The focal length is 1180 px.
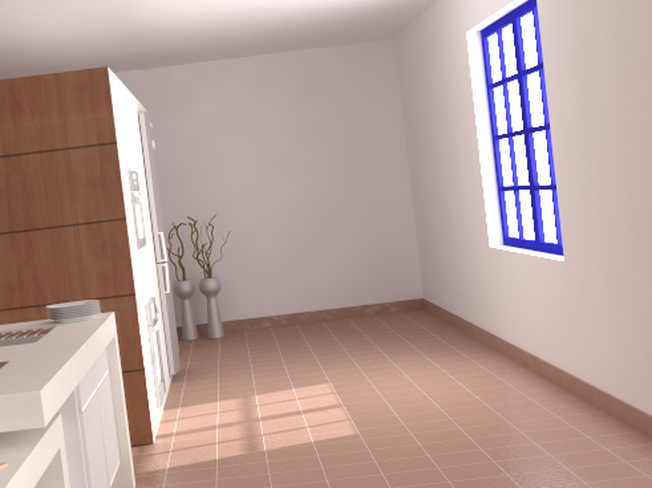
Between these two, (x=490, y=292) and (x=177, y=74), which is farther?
(x=177, y=74)

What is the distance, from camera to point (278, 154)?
1085cm

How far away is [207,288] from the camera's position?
10.4 m

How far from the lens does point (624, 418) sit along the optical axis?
18.3 feet

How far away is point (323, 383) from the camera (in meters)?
7.49

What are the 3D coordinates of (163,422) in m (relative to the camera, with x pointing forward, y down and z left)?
(6.73, 1.03, 0.93)

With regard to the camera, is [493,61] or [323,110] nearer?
[493,61]

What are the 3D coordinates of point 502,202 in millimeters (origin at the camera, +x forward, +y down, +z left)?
(7951, -276, -1157)

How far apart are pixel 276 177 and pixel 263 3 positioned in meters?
3.19

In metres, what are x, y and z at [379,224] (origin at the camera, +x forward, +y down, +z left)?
(10.96, -0.18, -0.48)

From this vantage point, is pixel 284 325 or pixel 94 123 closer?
pixel 94 123

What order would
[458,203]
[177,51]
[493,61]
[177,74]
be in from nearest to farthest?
[493,61]
[458,203]
[177,51]
[177,74]

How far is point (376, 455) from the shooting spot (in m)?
5.42

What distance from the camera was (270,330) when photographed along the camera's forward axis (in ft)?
34.8

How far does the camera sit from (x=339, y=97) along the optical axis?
10878 millimetres

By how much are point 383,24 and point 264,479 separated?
5452 mm

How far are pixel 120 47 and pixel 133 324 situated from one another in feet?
11.6

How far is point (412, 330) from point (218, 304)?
2.12m

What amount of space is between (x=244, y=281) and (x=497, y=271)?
11.6 feet

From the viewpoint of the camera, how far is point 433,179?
32.1 feet

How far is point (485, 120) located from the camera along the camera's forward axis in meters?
7.98

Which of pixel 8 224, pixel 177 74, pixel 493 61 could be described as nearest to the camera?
pixel 8 224

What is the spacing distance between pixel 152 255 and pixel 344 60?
3.78 m
